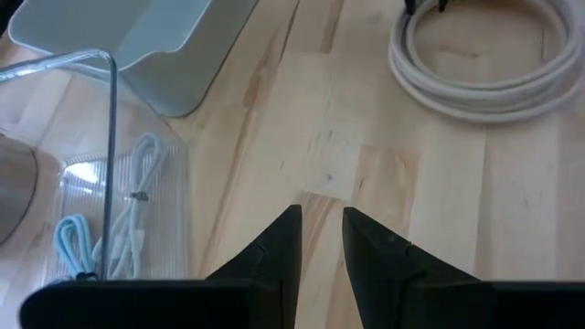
What lateral correction lines the TCP up with the grey bin @ <167, 37>?
=> left: 0.143 meters
how far forward along the approach axis is the grey bin @ <167, 37> relative to the finger tips
=> ~0.236 meters
